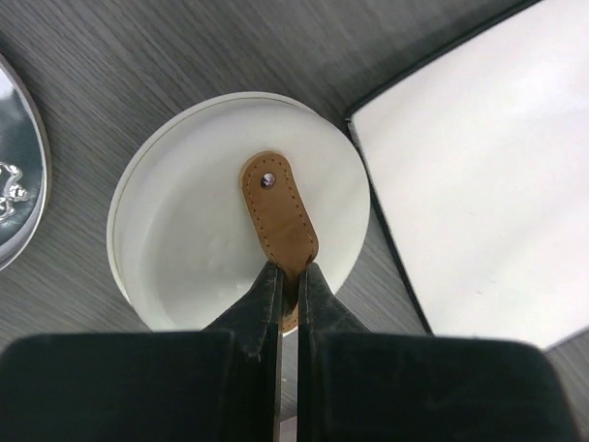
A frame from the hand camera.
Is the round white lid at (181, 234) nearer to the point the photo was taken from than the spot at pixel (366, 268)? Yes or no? Yes
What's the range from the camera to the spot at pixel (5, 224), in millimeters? Estimated at 177 millimeters.
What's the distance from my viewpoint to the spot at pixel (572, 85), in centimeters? Looks like 18.5 centimeters.
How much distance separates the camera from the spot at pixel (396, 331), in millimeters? 248 millimeters, roughly.
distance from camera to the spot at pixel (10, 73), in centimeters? Its depth is about 15.5 centimeters.
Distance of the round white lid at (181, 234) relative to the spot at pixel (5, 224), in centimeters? Roughly 11.2 centimeters.
